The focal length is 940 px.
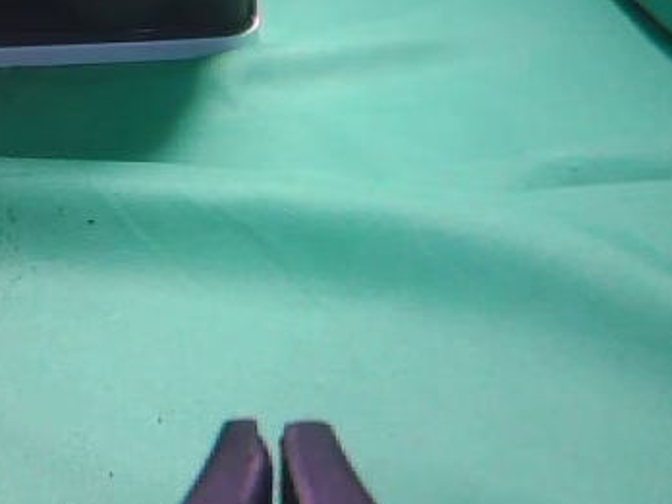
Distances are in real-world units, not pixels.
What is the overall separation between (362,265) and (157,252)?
7.7 cm

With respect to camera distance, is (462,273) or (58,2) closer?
(462,273)

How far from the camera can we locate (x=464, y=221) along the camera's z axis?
36.1 centimetres

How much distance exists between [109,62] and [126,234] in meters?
0.15

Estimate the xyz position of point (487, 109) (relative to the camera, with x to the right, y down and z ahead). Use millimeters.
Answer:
(69, -65, 435)

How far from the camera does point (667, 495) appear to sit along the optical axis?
0.28 m

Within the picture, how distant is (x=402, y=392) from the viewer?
0.30m

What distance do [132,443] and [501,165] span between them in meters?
0.20

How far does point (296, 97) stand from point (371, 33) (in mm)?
74

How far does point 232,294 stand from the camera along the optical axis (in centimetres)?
33.5

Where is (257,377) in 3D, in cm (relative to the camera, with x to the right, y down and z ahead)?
(-2.5, 4.1, 30.8)

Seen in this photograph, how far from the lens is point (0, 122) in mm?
428

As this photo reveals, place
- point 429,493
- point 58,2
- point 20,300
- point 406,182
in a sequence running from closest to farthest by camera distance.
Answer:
point 429,493
point 20,300
point 406,182
point 58,2

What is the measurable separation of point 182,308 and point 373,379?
73mm

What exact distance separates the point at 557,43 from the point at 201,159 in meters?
0.20

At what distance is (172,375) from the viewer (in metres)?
0.31

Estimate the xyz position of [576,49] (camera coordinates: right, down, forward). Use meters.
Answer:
(0.119, -0.101, 0.478)

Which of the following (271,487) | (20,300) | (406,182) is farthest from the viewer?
(406,182)

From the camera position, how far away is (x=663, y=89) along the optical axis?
1.462 feet

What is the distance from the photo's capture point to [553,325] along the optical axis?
0.32m

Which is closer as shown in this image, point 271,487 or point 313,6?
point 271,487

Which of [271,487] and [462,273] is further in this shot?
[462,273]

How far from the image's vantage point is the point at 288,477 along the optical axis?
10.1 cm
